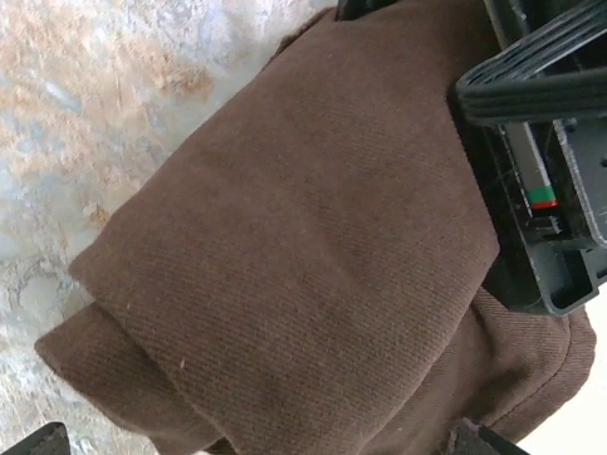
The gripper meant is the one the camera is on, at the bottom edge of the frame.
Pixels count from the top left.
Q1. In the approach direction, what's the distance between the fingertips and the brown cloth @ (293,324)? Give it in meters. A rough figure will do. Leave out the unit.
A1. 0.02

